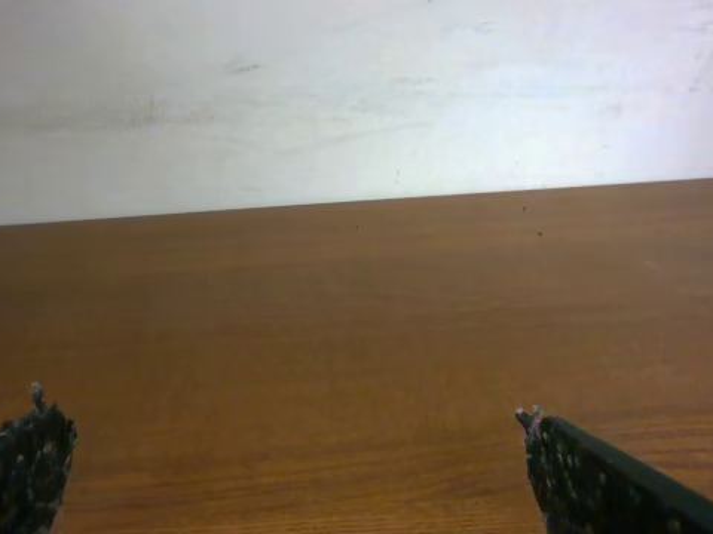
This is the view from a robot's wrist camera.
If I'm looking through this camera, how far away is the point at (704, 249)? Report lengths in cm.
Estimated at 51.2 cm.

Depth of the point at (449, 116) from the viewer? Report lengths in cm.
About 59.6 cm.

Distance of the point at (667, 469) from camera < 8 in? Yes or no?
no

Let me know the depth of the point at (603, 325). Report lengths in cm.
Close to 40.5 cm.

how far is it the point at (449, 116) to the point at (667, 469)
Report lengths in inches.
It's about 17.0 in.

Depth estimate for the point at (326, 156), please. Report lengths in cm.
60.2 cm, roughly.

